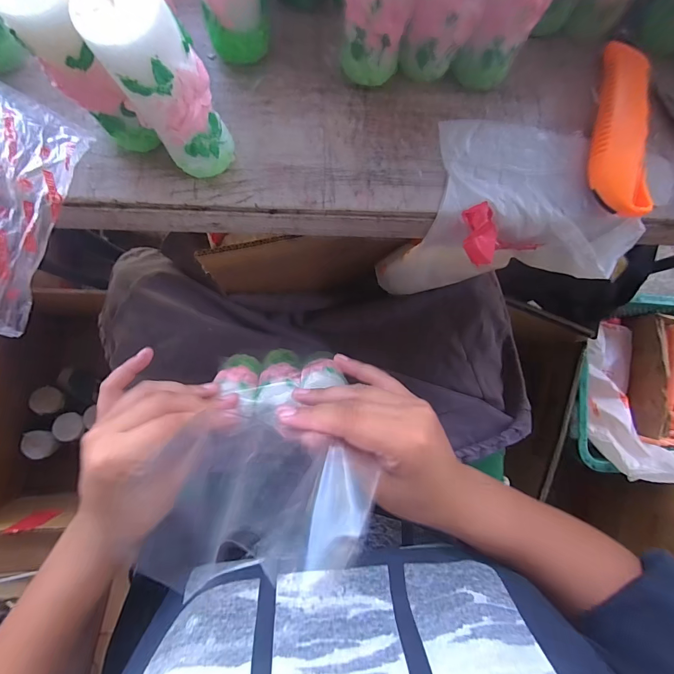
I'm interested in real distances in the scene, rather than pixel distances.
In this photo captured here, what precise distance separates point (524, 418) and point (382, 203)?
12.28 inches

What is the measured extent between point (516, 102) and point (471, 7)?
0.089 m

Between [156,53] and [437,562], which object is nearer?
[156,53]

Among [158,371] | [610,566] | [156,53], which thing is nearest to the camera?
[156,53]

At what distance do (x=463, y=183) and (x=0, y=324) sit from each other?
34.7 centimetres

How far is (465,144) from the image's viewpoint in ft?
0.898

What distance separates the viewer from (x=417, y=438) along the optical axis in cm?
21.6

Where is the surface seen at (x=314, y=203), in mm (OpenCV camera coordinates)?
(-17, -97, 267)

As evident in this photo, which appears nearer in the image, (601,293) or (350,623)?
(350,623)

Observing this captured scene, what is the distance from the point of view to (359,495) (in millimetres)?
204

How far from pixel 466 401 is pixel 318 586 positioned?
0.881 ft

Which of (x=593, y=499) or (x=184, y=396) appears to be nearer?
(x=184, y=396)

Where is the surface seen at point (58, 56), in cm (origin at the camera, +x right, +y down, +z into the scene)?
(-13.1, -13.1, 17.3)

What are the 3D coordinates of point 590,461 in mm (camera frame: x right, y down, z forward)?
(491, 240, 714)

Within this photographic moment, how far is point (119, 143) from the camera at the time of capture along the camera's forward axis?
244mm

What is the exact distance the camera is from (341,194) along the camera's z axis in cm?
26.7

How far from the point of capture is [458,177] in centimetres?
27.1

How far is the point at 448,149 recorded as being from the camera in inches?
10.76

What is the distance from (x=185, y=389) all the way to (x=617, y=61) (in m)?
0.390

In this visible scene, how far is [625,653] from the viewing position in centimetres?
21.2

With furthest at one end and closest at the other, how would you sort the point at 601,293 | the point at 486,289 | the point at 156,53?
the point at 601,293 > the point at 486,289 > the point at 156,53

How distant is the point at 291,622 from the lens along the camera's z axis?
8.47 inches

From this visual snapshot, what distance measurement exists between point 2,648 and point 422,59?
1.577 ft
